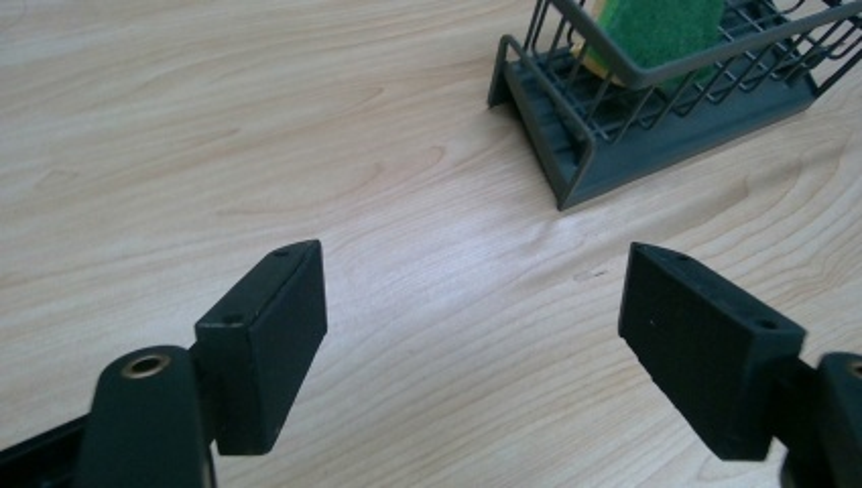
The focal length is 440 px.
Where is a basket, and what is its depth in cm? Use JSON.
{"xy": [619, 125], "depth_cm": 24.3}
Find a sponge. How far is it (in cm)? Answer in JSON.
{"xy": [659, 29], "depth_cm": 22.0}
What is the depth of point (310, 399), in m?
0.21
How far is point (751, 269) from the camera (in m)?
0.26
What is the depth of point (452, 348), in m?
0.23
